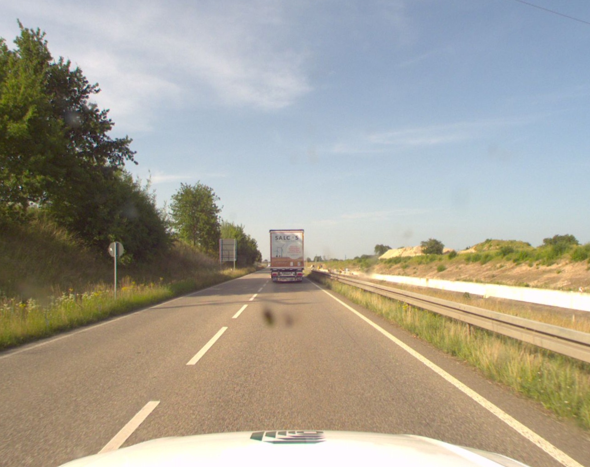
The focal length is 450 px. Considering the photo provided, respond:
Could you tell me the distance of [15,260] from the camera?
58.9ft

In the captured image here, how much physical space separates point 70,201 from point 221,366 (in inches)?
825

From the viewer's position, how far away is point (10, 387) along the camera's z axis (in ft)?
18.4

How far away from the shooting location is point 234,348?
26.5ft

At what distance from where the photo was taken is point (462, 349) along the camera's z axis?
6.83 meters

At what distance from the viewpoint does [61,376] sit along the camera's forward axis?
20.3 feet

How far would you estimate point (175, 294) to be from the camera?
2217cm

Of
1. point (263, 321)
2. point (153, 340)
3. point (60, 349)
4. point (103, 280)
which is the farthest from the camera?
point (103, 280)

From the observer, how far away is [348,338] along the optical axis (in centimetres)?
890

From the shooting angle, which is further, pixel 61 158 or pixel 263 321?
pixel 61 158

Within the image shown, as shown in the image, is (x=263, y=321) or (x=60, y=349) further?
(x=263, y=321)

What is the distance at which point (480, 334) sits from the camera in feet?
25.5

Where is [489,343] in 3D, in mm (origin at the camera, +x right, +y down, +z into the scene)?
(2731, 1535, 6332)

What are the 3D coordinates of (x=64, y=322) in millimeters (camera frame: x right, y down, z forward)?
(-5903, 2232, 11067)

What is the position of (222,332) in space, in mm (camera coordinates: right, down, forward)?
(-1704, 2246, 10135)

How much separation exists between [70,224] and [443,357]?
26.0 metres

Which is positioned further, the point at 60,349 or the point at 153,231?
the point at 153,231

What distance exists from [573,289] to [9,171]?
56.2 meters

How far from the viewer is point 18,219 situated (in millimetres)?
19777

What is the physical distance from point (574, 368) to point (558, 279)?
73.2 m

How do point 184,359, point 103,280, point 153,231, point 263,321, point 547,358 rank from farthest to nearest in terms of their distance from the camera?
point 153,231 > point 103,280 > point 263,321 > point 184,359 > point 547,358

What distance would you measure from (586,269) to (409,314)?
70035 millimetres

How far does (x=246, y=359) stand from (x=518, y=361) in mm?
3910
